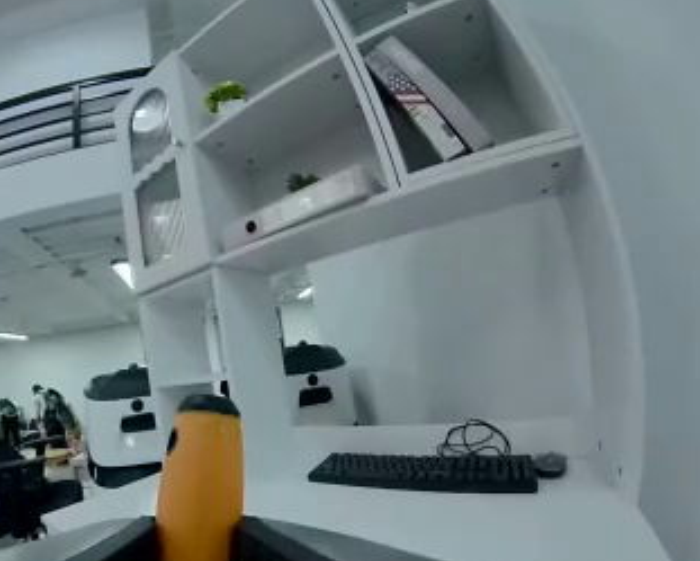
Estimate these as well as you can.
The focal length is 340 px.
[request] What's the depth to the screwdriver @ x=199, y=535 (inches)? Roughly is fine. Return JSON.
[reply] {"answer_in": 3}
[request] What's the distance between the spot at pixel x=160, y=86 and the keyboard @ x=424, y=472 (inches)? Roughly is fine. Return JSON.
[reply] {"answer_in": 45}
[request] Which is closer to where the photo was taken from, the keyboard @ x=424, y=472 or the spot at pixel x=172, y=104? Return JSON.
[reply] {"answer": "keyboard @ x=424, y=472"}
